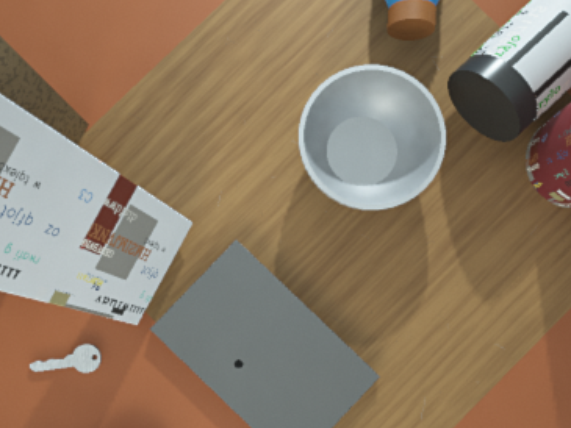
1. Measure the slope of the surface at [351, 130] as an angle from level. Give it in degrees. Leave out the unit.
1
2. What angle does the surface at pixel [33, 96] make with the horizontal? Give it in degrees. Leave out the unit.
90
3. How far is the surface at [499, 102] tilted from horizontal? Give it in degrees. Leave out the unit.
89
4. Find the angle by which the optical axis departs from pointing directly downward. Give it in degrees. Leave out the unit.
9
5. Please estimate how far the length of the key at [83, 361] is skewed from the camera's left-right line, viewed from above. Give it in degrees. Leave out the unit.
17
